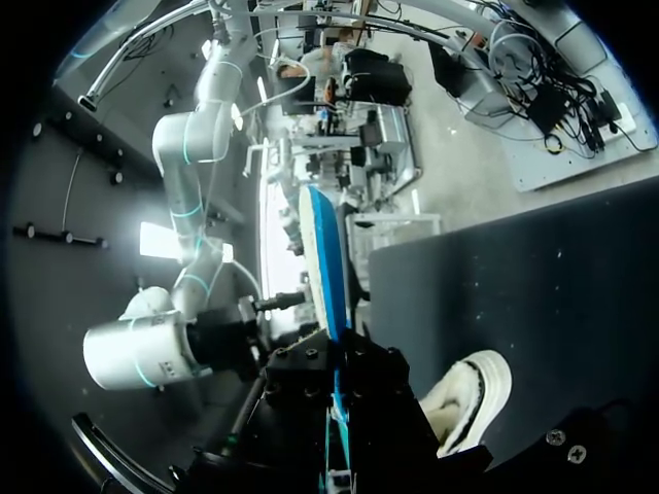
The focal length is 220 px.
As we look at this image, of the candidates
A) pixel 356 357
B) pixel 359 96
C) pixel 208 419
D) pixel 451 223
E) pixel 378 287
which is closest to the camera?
pixel 356 357

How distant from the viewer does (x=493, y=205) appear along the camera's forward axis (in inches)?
35.59

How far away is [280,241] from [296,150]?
3113 millimetres

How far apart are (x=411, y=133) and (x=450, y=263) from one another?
6.188 feet

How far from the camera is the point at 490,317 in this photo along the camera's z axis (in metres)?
0.201

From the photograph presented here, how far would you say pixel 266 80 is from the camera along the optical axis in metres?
4.281

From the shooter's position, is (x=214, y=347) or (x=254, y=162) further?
(x=254, y=162)

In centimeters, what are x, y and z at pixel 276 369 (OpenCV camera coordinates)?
(-2.3, 4.4, 7.2)

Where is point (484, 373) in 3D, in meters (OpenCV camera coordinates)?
(0.152, 0.122, 0.160)

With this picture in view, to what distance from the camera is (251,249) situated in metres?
4.913

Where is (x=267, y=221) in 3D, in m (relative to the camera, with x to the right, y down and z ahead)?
(-1.614, -0.760, 4.865)

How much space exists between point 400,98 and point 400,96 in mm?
25

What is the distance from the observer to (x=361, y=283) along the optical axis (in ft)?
4.678

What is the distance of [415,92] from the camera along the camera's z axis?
145.4 centimetres

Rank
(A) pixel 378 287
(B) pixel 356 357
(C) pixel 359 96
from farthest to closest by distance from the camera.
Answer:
(C) pixel 359 96
(A) pixel 378 287
(B) pixel 356 357

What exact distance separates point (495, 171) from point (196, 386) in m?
4.461

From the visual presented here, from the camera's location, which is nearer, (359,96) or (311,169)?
(359,96)

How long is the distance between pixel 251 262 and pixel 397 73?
186.41 inches

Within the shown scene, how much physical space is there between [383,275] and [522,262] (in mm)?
475

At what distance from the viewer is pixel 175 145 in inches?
13.02

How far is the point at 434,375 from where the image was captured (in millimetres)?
321

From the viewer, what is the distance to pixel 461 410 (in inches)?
6.60

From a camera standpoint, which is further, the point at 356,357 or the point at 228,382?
the point at 228,382
